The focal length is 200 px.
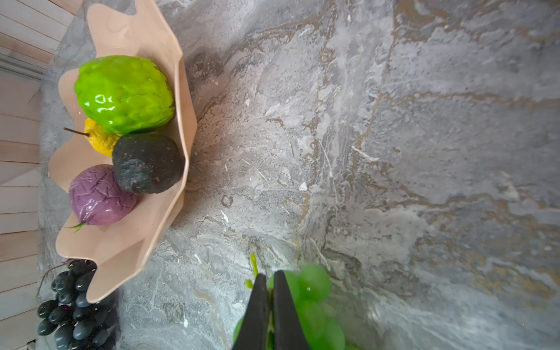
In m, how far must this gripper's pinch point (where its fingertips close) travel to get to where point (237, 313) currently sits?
0.10

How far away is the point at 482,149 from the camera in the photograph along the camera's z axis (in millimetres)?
96

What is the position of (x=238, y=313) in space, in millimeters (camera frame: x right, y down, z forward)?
(-24, 113, 167)

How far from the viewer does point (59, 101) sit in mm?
480

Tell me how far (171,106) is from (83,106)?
0.219 ft

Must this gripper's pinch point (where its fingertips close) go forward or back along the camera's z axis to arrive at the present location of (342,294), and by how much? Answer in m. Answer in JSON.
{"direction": "forward", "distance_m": 0.031}

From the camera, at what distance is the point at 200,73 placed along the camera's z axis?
207 millimetres

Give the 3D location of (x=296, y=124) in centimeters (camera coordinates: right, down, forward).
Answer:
(2.3, -3.3, 14.8)

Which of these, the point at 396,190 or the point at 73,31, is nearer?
the point at 396,190

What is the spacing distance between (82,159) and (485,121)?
0.38 m

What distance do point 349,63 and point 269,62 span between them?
0.211ft

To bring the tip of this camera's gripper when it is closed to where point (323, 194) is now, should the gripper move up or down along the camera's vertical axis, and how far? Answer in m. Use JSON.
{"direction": "up", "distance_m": 0.036}

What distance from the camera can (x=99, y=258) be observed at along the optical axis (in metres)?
0.20

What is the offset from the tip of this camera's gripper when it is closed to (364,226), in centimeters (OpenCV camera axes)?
(6.2, -1.9, 2.7)

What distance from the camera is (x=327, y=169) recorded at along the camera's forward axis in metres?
0.13

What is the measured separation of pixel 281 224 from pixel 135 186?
0.403ft

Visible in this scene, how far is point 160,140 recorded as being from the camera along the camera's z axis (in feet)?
0.57

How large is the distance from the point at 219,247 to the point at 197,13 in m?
0.23

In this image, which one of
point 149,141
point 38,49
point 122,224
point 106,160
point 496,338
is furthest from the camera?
point 38,49

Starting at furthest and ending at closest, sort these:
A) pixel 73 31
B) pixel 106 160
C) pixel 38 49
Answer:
pixel 38 49, pixel 73 31, pixel 106 160

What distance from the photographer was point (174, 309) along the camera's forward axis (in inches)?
8.29

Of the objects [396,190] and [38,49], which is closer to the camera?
[396,190]

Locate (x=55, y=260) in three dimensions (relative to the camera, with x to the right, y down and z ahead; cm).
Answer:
(-46.7, 18.5, 43.4)

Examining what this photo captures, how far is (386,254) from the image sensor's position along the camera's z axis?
11.4cm

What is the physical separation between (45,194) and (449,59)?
784 mm

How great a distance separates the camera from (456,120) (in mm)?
102
